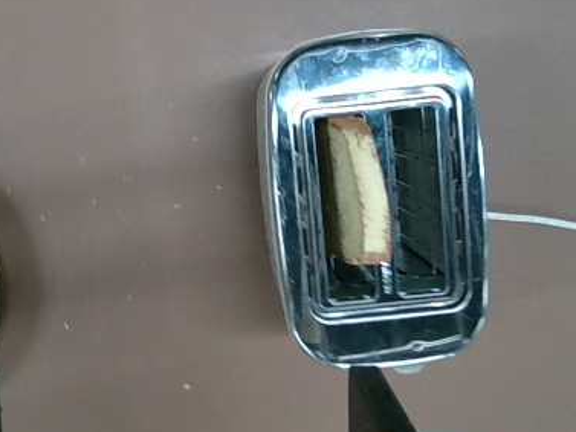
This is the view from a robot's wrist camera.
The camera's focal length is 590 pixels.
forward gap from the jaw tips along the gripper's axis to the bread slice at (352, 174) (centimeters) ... 23
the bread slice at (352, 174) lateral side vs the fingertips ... right
